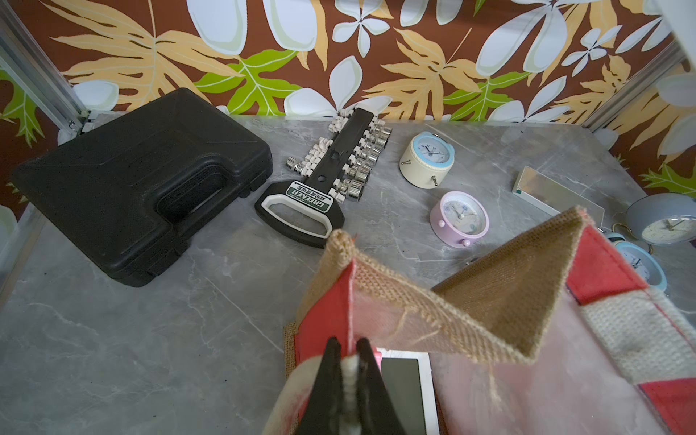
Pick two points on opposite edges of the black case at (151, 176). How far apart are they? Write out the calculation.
Actual span ≈ 18.3 cm
Edges: (105, 124), (198, 229)
Apparent span = √((198 - 105)² + (229 - 124)²) = 140 px
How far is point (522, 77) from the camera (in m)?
0.54
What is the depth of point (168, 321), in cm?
28.0
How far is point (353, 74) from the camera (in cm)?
46.8
